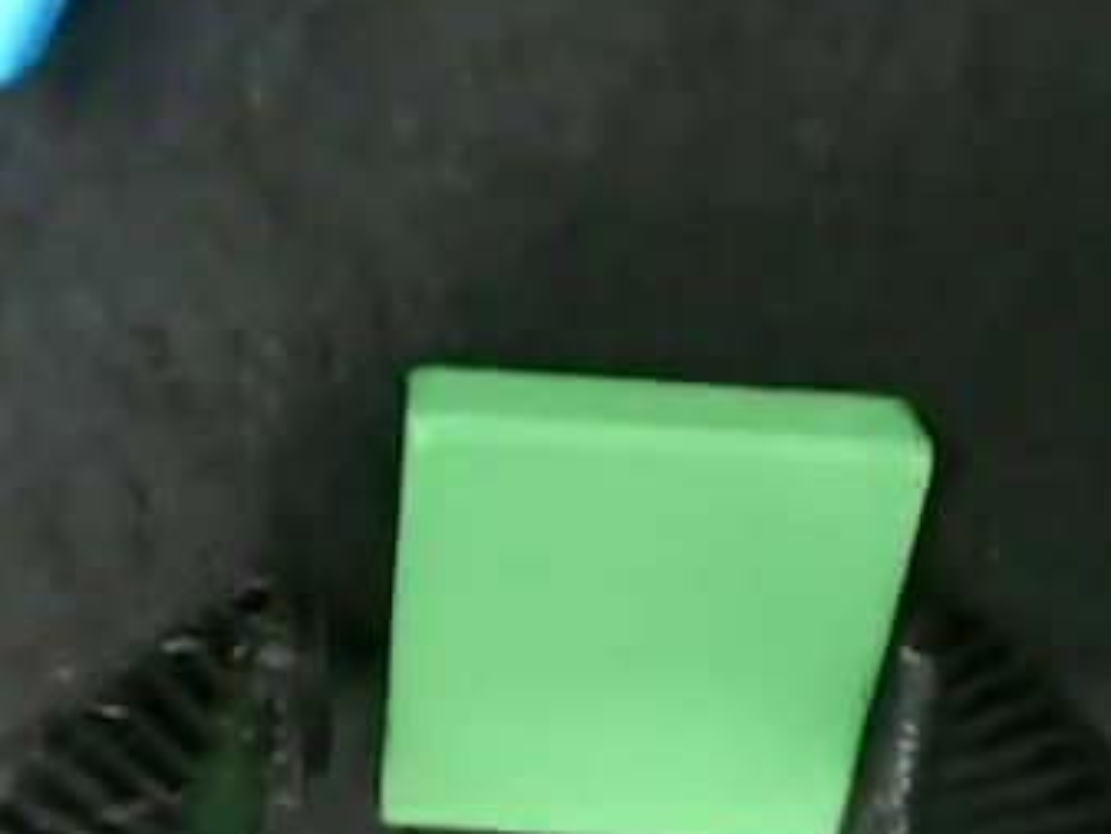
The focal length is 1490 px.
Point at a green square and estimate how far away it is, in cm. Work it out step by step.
Position in the image: (647, 568)
Endpoints: (398, 595), (888, 627)
Size in the image = sqrt((888 - 398)^2 + (627 - 595)^2) = 491 px
Physical size ≈ 3.6 cm
Distance = focal length * physical size / size in the image = 1490 * 3.6 / 491 = 10.9 cm
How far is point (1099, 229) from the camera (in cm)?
10.0
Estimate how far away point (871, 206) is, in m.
0.099
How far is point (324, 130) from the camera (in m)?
0.098
